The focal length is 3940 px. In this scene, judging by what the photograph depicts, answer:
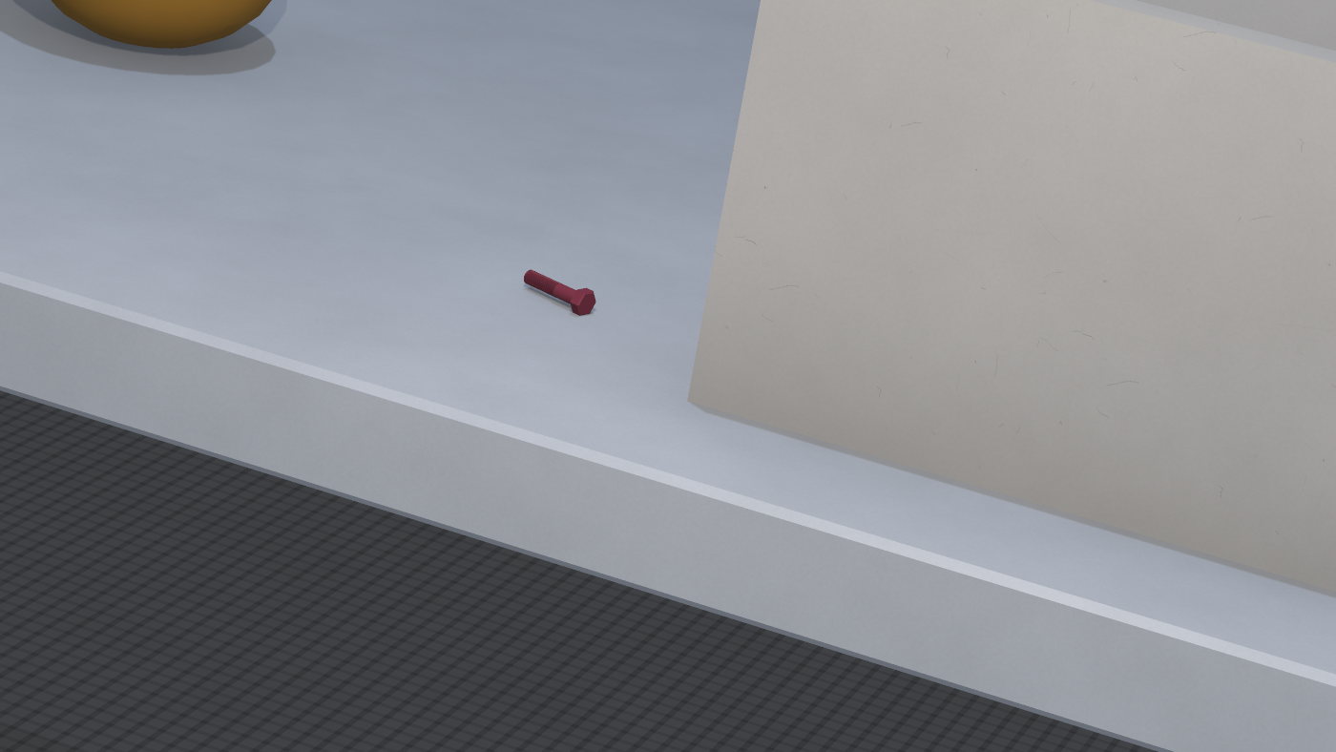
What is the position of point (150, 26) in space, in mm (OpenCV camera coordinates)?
(-149, -101, 1134)

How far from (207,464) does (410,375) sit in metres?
1.764

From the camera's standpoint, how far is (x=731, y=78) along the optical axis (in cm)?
123.9

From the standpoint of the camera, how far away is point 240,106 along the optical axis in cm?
111.9

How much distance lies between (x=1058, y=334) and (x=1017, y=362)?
0.040 ft

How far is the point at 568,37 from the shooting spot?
1252 millimetres

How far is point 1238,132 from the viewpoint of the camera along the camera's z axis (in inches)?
34.84

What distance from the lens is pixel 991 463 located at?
0.927 m

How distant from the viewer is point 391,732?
2.332m

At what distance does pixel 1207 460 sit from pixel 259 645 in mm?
1561

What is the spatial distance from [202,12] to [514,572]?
1.480 m

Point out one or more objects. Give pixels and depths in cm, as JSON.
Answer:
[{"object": "bolt", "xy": [563, 292], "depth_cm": 100.0}]

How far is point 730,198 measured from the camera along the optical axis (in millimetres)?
933

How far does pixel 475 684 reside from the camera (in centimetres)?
241.6

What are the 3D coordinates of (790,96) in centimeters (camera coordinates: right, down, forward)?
(2.9, -6.5, 92.1)

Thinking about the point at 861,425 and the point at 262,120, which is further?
the point at 262,120

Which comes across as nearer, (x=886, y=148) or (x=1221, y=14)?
(x=886, y=148)

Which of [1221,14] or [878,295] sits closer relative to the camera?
[878,295]
